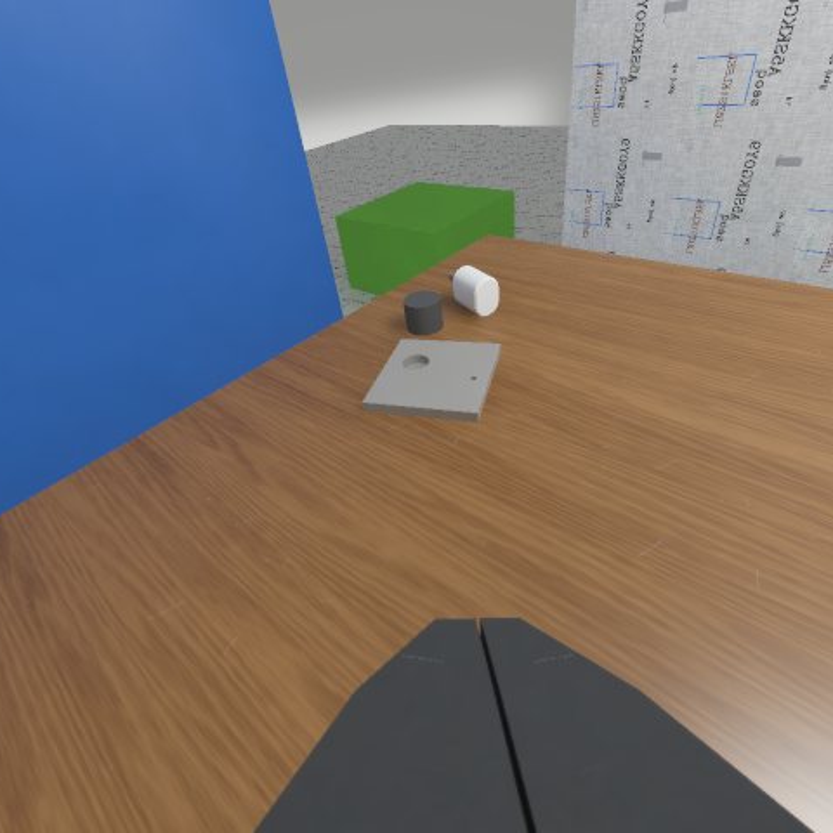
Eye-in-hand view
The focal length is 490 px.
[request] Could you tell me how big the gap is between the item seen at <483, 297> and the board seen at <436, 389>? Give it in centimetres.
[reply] 5.3 cm
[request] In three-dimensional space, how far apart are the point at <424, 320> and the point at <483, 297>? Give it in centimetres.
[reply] 5.8 cm
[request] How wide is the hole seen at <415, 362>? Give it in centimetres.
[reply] 2.2 cm
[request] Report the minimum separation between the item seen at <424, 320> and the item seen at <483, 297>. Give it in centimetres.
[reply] 2.5 cm
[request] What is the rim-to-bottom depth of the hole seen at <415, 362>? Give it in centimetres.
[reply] 0.8 cm
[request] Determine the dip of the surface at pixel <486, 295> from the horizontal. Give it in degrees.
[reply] 90°
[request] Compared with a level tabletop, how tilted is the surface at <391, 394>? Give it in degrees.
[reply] 1°
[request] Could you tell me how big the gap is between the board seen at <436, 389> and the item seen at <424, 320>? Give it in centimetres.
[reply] 2.1 cm
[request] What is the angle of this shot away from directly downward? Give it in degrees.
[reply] 52°
